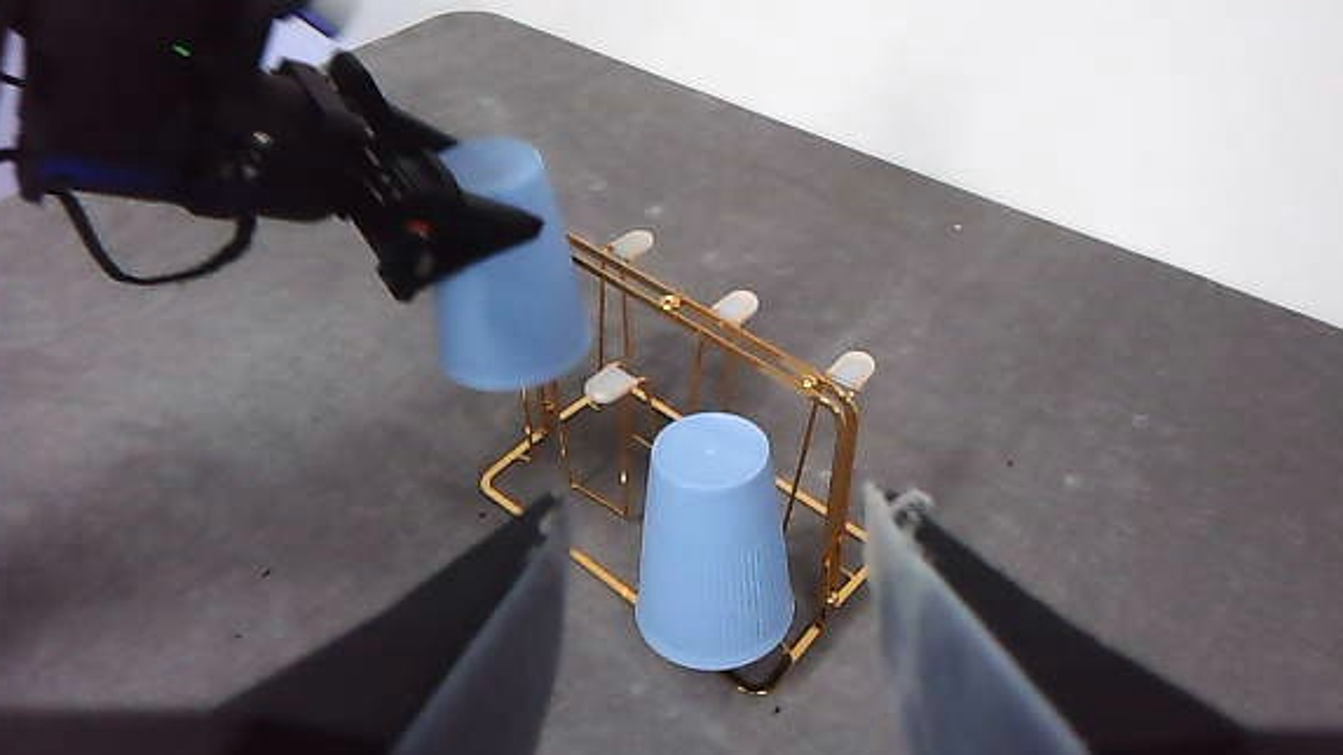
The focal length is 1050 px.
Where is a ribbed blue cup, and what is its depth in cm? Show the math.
Position in the image: (716, 594)
Edges: (714, 413), (714, 669)
Span in the image = 669 - 413 = 256 px
Real span ≈ 12.5 cm
Distance = focal length · real span / span in the image = 1050 · 12.5 / 256 = 51.3 cm
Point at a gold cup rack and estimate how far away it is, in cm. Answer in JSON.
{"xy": [830, 390], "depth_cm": 49.7}
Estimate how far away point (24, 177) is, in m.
0.380
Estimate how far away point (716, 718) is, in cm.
54.2
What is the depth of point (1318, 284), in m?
0.804
